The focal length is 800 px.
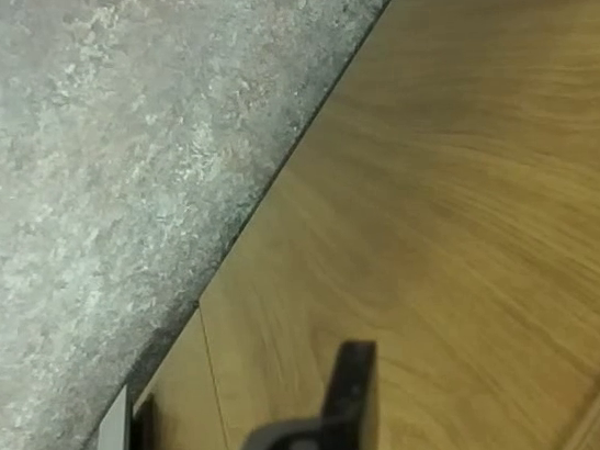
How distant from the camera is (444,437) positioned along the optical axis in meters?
0.295

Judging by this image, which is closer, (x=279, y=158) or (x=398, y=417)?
(x=398, y=417)

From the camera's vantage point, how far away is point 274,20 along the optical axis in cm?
85.2

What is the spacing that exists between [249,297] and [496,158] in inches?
11.70

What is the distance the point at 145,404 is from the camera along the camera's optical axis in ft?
2.463

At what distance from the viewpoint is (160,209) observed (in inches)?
34.31

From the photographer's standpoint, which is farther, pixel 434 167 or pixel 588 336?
pixel 434 167

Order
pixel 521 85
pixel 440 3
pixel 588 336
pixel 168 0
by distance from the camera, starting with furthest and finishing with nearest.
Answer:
pixel 168 0
pixel 440 3
pixel 521 85
pixel 588 336

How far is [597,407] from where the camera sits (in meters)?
0.229

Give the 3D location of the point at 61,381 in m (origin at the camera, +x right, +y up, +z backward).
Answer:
(-0.246, -0.166, -0.892)

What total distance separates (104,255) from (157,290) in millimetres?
64

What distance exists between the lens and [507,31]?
0.464 meters

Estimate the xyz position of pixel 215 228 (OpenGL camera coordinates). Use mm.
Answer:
(-88, -5, -886)

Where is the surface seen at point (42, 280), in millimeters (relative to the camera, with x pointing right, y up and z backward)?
(-256, -58, -867)

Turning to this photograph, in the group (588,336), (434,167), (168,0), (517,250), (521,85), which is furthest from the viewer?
(168,0)

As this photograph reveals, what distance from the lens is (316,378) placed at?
0.433 meters

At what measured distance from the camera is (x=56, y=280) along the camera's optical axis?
870mm

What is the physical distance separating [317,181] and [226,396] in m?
0.187

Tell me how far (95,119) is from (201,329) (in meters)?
0.255

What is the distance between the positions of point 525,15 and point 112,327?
1.937 feet

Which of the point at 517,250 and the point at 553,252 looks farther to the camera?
the point at 517,250

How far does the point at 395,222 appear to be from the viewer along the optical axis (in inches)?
17.91

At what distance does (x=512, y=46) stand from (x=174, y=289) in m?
0.540
